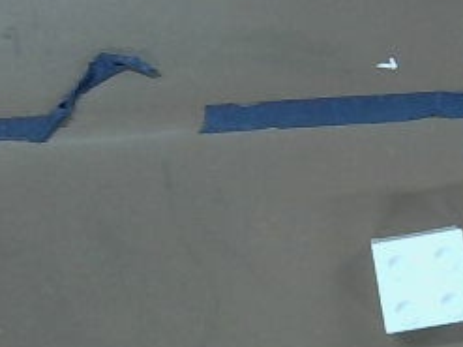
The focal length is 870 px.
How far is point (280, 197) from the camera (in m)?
0.310
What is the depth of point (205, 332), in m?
0.311
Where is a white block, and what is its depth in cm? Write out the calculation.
Position in the image: (426, 289)
Edges: (416, 232), (431, 325)
Span in pixels = sqrt((431 - 416)^2 + (325 - 232)^2) = 94 px
Physical span: about 3.4 cm
Depth = focal length * physical span / span in pixels = 870 * 3.4 / 94 = 31.5 cm
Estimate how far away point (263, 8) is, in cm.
30.7
